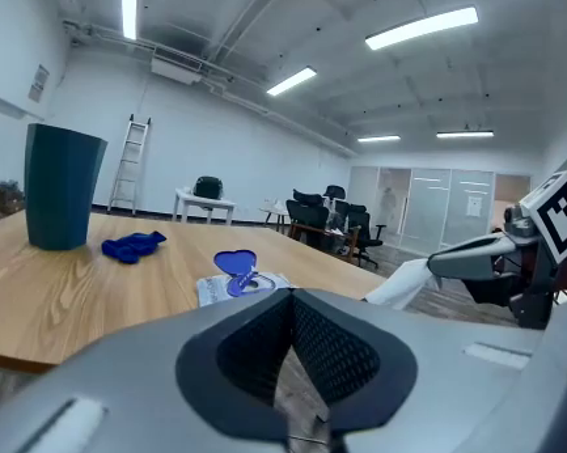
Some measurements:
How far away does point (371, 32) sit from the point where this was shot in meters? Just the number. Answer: 1.96
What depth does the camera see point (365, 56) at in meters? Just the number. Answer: 2.58
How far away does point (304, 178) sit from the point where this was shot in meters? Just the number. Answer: 5.65
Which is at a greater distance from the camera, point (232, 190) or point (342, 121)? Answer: point (342, 121)
